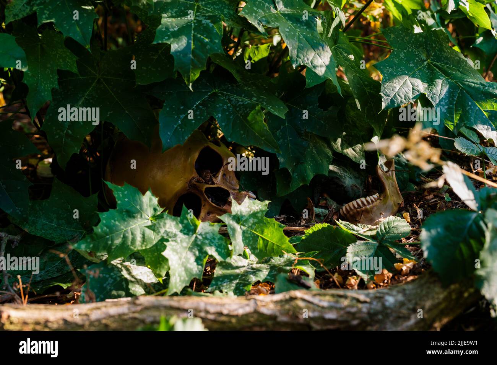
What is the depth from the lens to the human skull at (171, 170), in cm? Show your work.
Opposite edges: (120, 138), (242, 203)
Physical span parallel to the image plane ≈ 15.7 cm
Span in pixels = √((242 − 120)² + (203 − 138)²) = 138 px
Focal length ≈ 1370 px
Depth = focal length × physical span ÷ span in pixels = 1370 × 15.7 ÷ 138 = 155.9 cm
